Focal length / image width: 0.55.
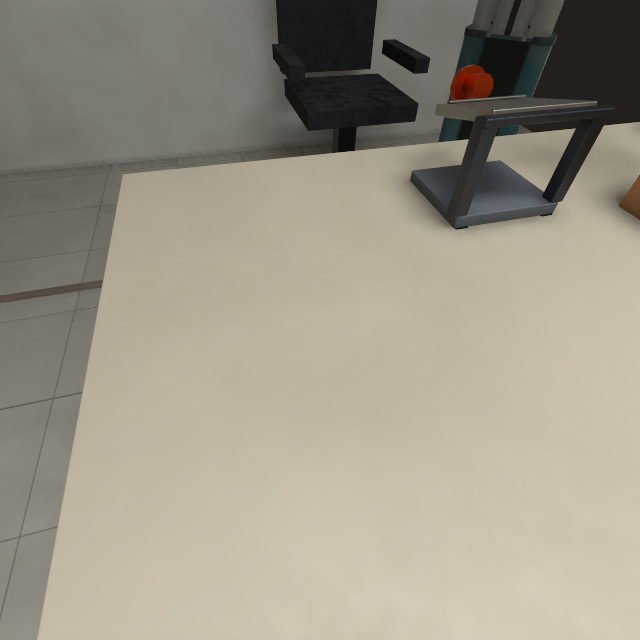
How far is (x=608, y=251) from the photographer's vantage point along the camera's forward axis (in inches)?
18.26

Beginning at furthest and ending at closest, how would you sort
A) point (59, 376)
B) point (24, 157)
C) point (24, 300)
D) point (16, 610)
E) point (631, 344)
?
point (24, 157) → point (24, 300) → point (59, 376) → point (16, 610) → point (631, 344)

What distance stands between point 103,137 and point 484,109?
2.557m

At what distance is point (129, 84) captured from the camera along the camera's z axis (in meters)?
2.104

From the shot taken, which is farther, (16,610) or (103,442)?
(16,610)

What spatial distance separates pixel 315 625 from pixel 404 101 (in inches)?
78.40

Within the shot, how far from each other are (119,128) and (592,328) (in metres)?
2.686

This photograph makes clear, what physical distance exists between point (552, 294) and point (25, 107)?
9.137 feet

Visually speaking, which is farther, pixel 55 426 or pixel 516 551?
pixel 55 426

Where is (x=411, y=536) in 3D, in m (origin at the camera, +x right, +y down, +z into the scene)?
(0.061, 0.145, 0.243)

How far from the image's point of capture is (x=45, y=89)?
79.51 inches

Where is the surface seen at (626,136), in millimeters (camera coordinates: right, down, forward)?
(610, -365, 725)

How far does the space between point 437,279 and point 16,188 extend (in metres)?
2.681

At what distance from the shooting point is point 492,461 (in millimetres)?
279

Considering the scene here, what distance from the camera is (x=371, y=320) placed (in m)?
0.376

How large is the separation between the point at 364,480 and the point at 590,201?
0.554 meters

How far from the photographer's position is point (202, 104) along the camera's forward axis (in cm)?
227.2

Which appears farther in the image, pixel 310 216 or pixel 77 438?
pixel 310 216

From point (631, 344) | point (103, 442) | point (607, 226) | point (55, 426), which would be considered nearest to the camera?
point (103, 442)

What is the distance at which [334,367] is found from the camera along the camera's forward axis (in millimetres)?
335

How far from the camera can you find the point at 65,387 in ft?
4.077

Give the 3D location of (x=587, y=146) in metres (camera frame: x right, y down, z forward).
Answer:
(0.332, -0.215, 0.452)

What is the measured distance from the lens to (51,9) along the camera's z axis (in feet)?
5.932
